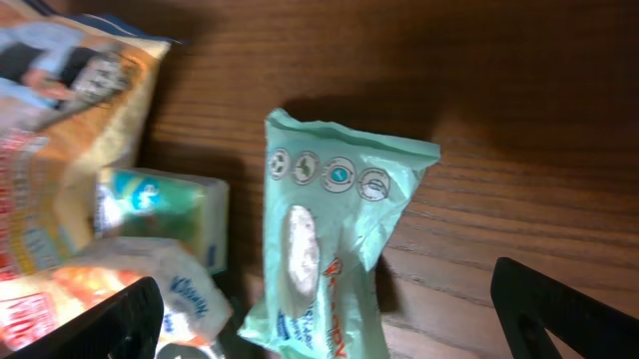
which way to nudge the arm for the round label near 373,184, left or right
right
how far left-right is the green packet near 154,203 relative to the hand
left: 86 millimetres
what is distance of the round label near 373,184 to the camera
about 126 millimetres
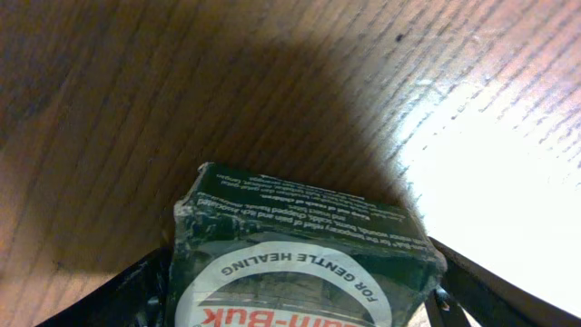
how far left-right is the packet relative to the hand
right: 4 millimetres
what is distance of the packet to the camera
about 68 millimetres
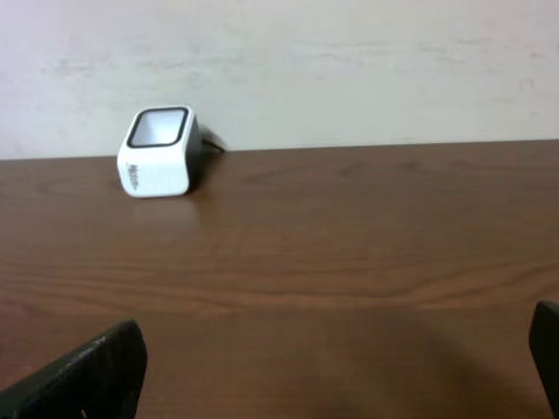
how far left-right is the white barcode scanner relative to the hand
left: 213 millimetres
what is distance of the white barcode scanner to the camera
about 470 millimetres
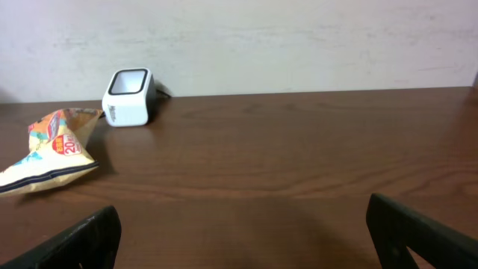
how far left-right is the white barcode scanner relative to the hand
left: 213 millimetres
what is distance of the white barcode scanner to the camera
about 470 millimetres
